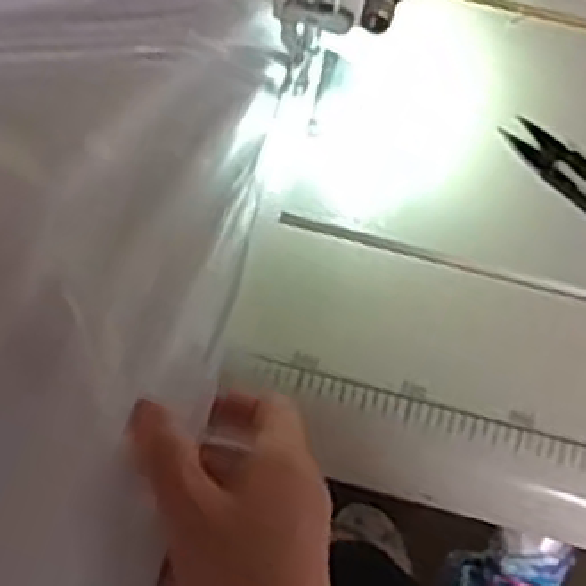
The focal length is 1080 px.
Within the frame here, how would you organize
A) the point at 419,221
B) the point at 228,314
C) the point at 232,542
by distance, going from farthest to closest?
the point at 419,221, the point at 228,314, the point at 232,542

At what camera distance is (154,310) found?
0.476 m

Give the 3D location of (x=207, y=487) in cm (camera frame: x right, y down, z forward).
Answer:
(-3.4, 7.6, 42.0)

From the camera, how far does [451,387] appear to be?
503 mm

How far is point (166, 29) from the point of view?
1.842 feet

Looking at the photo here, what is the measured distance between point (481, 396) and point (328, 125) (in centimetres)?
17.0

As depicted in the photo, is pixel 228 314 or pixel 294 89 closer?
pixel 228 314

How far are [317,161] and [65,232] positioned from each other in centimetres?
14.6

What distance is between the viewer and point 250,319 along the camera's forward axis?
1.635 feet

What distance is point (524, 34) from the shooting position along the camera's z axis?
62.4 cm

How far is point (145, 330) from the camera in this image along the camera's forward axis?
0.472 meters

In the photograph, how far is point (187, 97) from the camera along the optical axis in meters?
0.547

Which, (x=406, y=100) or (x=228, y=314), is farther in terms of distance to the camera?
(x=406, y=100)

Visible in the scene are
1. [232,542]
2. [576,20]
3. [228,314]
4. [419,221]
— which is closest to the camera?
[232,542]

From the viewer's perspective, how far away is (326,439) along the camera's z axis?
49.6 cm

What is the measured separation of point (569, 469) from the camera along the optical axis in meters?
0.493

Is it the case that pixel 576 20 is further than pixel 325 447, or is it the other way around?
pixel 576 20

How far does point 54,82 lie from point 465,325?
0.752 ft

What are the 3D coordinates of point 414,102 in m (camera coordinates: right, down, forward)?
(0.065, -0.102, 0.594)

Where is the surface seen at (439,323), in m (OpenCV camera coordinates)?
(0.069, 0.015, 0.515)

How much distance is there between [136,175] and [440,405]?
6.99 inches

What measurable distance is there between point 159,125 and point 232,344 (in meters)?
0.117

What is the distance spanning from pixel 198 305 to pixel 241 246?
0.041 m
